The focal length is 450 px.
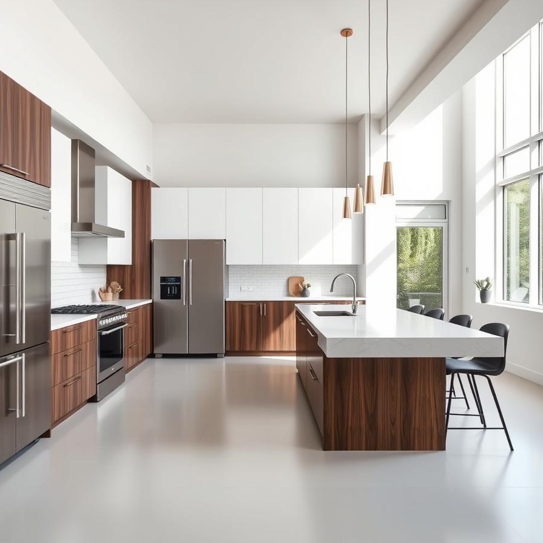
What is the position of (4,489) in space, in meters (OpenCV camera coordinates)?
(-1.52, 1.24, 2.54)

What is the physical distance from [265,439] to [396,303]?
13.6 feet

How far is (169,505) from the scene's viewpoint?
2359 mm

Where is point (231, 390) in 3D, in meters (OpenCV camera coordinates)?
(-0.42, 1.24, 4.68)

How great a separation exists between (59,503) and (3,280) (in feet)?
4.41

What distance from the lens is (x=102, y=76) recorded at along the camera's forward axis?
4870 mm

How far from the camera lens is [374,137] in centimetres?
659

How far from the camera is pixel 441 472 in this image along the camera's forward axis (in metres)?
2.74

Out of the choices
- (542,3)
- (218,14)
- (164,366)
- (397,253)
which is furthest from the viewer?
(397,253)

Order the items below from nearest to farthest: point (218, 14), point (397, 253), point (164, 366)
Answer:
1. point (218, 14)
2. point (164, 366)
3. point (397, 253)

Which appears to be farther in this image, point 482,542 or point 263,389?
point 263,389

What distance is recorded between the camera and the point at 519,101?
18.9ft

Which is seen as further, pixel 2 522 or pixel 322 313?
pixel 322 313

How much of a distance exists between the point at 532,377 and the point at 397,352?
3.33 meters

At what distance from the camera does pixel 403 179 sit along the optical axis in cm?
689

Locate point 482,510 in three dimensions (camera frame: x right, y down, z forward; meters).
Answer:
(1.08, 1.23, 2.30)

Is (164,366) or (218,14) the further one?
(164,366)

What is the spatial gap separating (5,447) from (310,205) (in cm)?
494

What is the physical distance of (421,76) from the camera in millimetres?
5120

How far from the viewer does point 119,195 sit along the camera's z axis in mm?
5827

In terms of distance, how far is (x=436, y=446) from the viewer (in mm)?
3099

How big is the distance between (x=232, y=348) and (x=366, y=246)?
2.48m

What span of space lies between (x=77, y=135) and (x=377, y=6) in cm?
306
